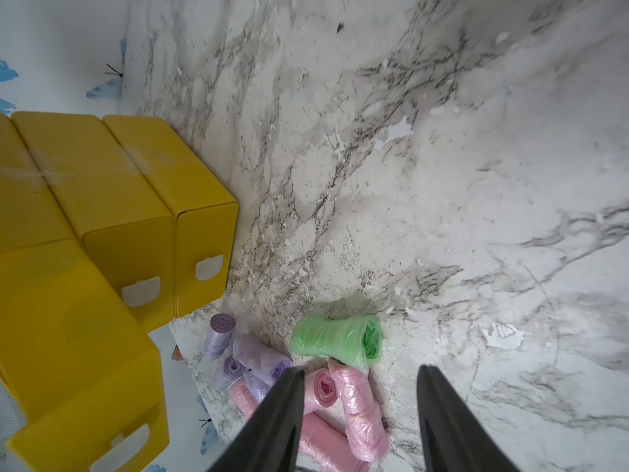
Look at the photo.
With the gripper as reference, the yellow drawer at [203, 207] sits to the left.
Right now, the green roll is fourteen centimetres from the gripper tips.
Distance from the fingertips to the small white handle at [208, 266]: thirty-two centimetres.
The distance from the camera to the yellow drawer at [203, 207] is thirty centimetres.
